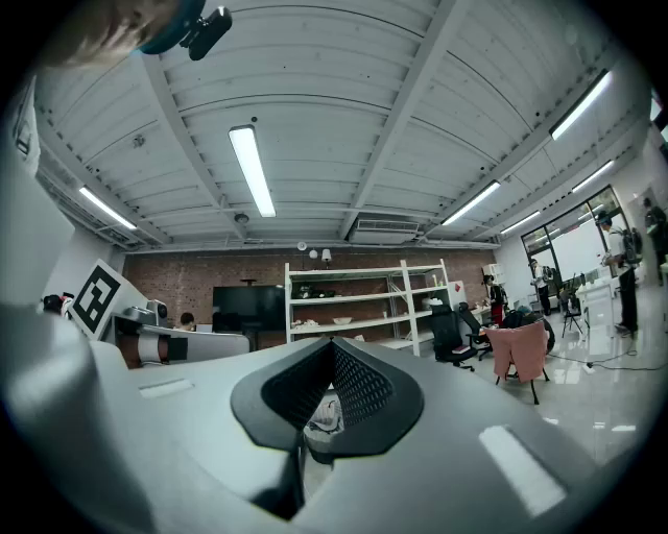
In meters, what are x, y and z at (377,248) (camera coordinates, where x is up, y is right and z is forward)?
(0.305, 0.944, 3.405)

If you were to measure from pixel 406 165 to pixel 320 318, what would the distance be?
2728 mm

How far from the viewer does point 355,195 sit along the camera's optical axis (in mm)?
2191

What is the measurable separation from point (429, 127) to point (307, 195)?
1.76 m

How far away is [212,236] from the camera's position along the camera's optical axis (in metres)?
2.77

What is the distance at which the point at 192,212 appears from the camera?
6.027 ft

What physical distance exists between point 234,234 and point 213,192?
52.86 inches

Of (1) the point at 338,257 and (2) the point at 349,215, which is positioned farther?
(1) the point at 338,257

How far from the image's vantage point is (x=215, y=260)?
107.61 inches

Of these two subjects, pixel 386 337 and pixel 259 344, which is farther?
pixel 386 337

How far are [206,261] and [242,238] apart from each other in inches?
37.56

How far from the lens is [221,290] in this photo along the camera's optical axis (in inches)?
86.26

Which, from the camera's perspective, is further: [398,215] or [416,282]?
[416,282]

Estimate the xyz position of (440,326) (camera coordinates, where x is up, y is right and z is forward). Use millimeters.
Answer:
(-1022, 1680, 2110)

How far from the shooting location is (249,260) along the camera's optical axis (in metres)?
2.86

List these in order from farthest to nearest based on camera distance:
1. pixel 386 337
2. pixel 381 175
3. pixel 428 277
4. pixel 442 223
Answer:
pixel 428 277 → pixel 386 337 → pixel 442 223 → pixel 381 175

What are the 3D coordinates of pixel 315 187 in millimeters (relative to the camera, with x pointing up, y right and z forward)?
(1038, -261, 2036)

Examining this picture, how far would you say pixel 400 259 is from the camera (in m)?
3.42

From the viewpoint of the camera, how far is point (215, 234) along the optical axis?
8.962 feet

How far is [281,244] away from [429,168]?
2.76 m

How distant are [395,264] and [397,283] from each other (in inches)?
16.88

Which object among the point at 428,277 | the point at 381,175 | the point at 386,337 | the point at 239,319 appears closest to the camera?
the point at 381,175

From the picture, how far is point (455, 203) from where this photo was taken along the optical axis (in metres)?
2.39
